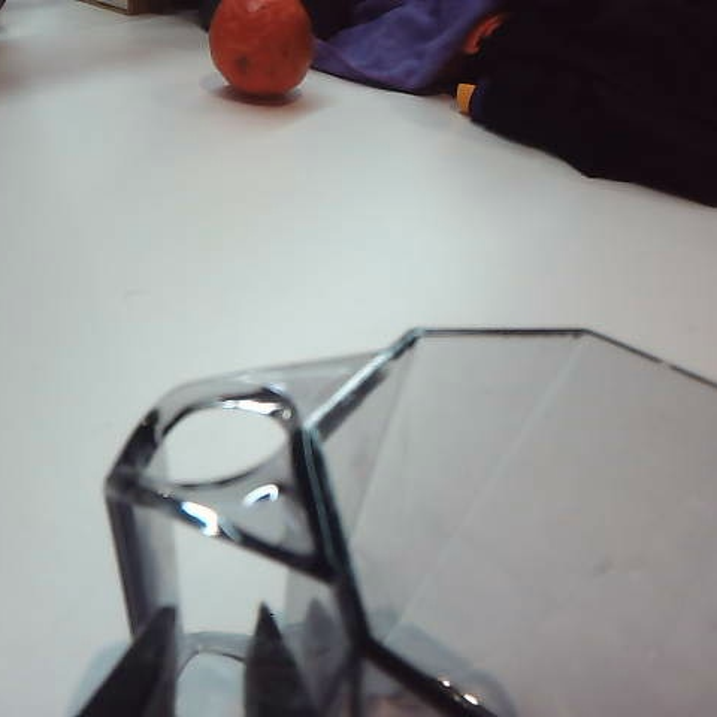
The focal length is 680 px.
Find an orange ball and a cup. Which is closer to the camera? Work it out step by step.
Orange ball: at (260, 48), depth ≈ 48.5 cm
Cup: at (510, 510), depth ≈ 22.3 cm
Depths: 22.3 < 48.5
Closer: cup
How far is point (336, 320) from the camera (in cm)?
29.6
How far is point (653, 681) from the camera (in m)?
0.180
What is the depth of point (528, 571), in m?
0.204
